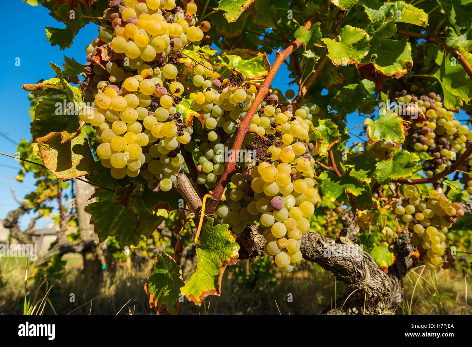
### distance from camera to the grape bunch at (x=275, y=182)?
34.0 centimetres

### Let me know whether the grape bunch at (x=275, y=182) exceeds 20 centimetres in width.
nope

### Report the longest visible dimension of the green grape leaf at (x=210, y=261).
8.5 centimetres

### What is the longest dimension of the grape bunch at (x=275, y=182)?
18.6 centimetres

